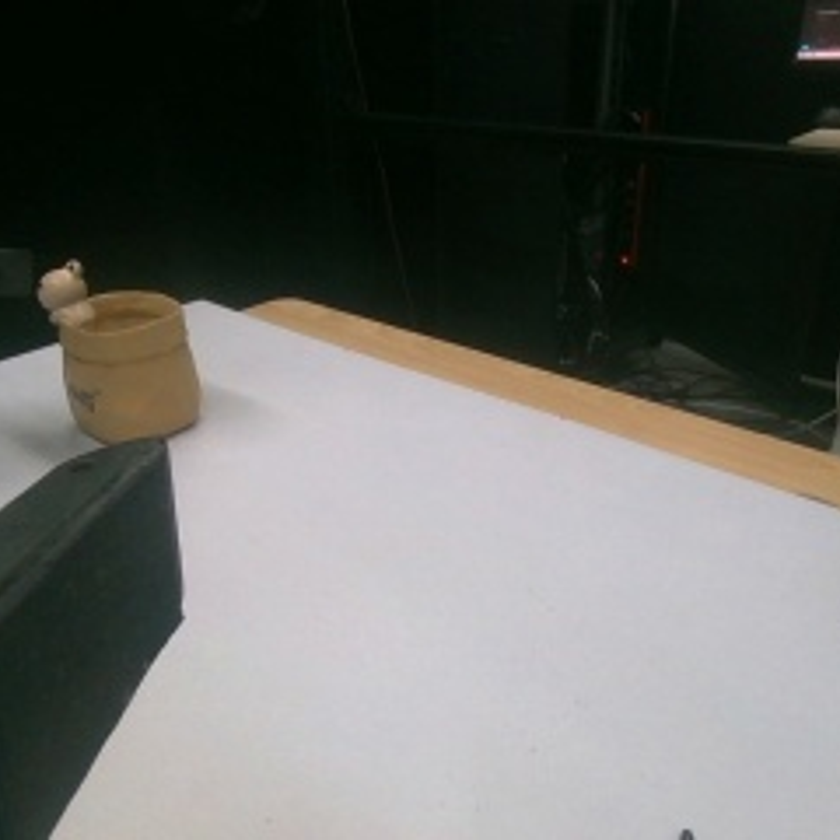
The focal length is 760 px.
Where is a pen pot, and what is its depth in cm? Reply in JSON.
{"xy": [127, 358], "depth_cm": 44.6}
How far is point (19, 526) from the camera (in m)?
0.073
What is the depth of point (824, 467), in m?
0.478
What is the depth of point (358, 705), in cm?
28.9
